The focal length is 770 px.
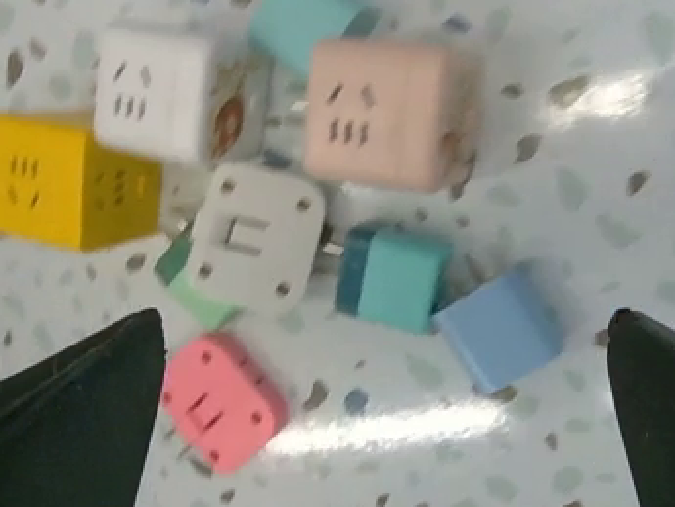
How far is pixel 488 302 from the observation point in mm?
321

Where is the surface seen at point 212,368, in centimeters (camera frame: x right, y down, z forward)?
(-6.3, 5.9, 39.8)

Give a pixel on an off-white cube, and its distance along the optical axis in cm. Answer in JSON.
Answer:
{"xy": [259, 235], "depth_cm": 35.6}

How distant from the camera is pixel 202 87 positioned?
12.74 inches

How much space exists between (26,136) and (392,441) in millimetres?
226

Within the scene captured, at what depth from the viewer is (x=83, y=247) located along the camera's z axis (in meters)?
0.364

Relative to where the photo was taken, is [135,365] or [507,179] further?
[507,179]

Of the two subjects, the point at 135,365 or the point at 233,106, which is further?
the point at 233,106

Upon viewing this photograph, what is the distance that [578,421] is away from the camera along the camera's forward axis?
342mm

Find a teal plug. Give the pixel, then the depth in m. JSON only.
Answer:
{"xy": [392, 276], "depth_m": 0.337}

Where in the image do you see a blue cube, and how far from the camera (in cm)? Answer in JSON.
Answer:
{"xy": [499, 325], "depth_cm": 32.1}

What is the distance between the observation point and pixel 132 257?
0.425 meters

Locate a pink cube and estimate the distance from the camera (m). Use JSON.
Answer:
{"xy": [220, 402], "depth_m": 0.399}

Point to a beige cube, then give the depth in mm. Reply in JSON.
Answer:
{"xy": [380, 112], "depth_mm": 292}

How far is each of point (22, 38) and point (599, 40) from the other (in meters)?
0.306

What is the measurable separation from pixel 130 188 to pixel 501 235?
182mm

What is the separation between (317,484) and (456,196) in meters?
0.170

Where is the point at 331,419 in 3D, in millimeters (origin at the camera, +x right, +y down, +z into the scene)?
(-3, 84, 394)

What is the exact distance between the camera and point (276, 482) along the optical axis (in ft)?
1.362

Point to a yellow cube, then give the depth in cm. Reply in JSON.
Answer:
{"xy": [73, 179], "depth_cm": 35.6}

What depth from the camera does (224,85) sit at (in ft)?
1.091

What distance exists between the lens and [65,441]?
0.359 ft

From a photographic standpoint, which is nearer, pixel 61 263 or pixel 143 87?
pixel 143 87
